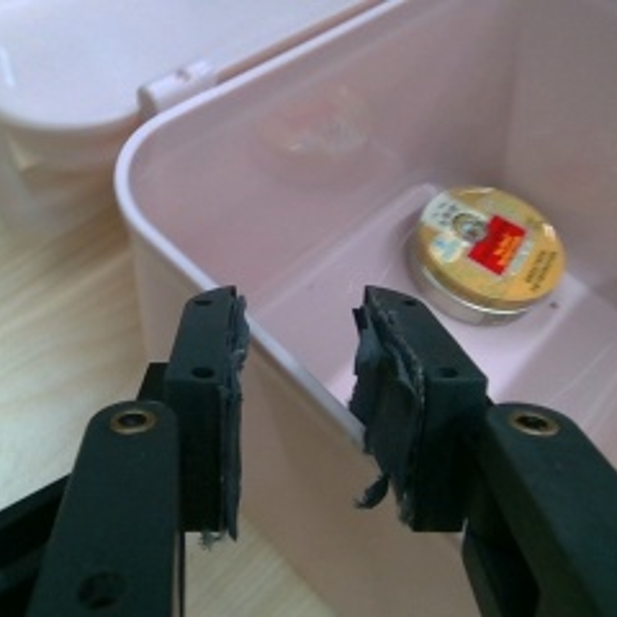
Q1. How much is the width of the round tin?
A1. 2.8 inches

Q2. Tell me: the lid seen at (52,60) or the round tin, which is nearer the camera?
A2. the lid

